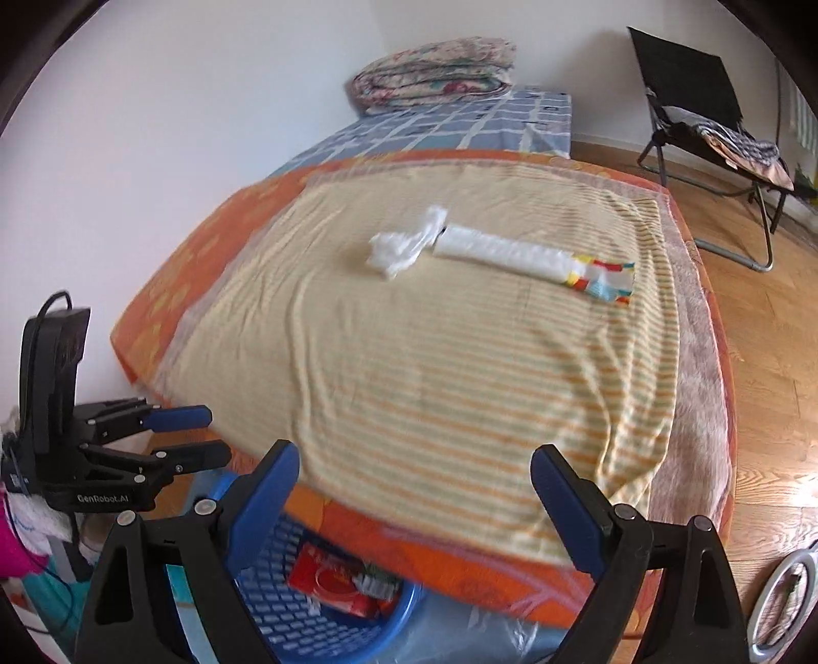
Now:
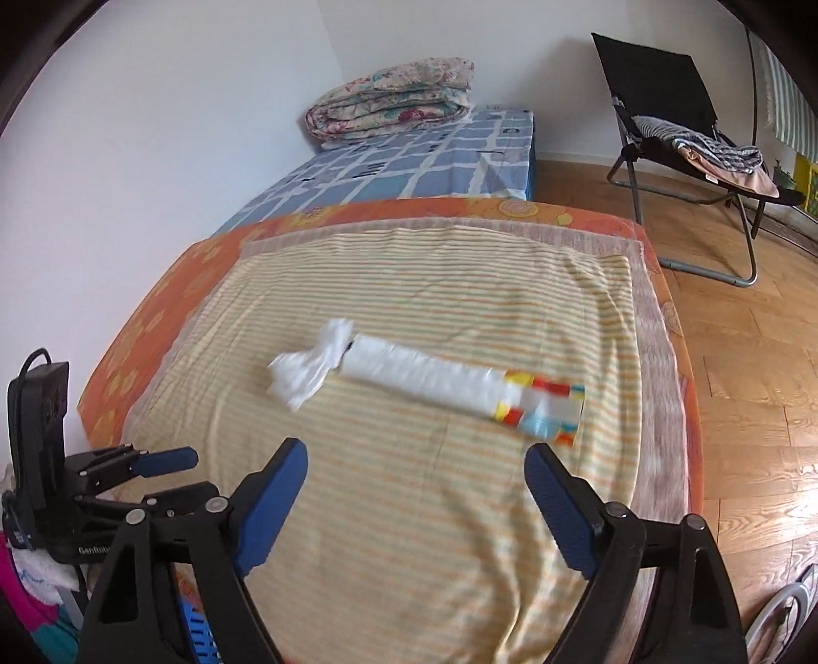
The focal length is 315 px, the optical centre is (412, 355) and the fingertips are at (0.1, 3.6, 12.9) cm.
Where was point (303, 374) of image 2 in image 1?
[406, 244]
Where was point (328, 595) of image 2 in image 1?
[427, 429]
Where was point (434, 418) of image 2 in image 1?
[519, 283]
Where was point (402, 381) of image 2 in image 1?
[491, 255]
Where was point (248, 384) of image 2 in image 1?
[336, 267]
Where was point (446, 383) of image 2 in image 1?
[528, 257]
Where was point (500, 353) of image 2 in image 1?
[565, 246]
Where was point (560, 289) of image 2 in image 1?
[605, 214]
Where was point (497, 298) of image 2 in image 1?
[557, 213]
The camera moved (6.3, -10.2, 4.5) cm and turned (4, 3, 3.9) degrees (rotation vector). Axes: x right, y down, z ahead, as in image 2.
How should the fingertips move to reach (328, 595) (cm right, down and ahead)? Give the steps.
Match in image 1: (427, 429)
Lens distortion: too large to triangulate
Depth by eye ~ 16.8 cm
Right of the camera ~ -5.9 cm
Down from the camera ~ 16.8 cm
Offset = (right, down, depth) - fingertips = (-5.9, 16.8, 16.8) - (0.1, 3.6, 12.9) = (-6.0, 13.2, 3.9) cm
Between the fingers? no
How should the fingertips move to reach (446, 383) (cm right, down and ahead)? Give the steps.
Match in image 1: (528, 257)
Lens distortion: too large to triangulate
Depth by eye ~ 23.9 cm
Right of the camera = (x - centre x) * depth / focal length = (446 - 412) * 23.9 / 315 = 2.6 cm
Down from the camera = (y - centre y) * depth / focal length = (383 - 355) * 23.9 / 315 = 2.1 cm
Offset = (right, down, depth) - fingertips = (2.6, 2.1, 23.9) - (0.1, 3.6, 12.9) = (2.5, -1.5, 11.0) cm
Between the fingers? no
